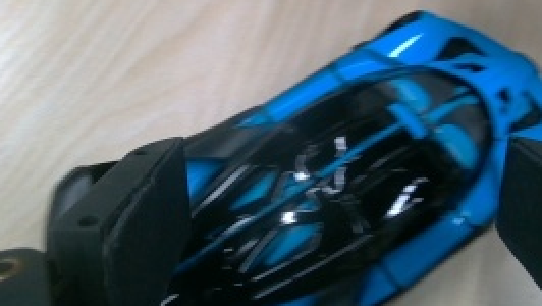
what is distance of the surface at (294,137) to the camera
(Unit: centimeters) 11.4 cm
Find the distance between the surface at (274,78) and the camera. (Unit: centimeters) 15.8 cm
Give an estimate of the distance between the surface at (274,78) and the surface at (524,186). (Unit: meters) 0.096 m
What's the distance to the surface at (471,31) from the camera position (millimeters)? 141 mm
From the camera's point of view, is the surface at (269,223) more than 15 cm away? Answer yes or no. no
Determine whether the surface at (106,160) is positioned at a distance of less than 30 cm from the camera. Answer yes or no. yes
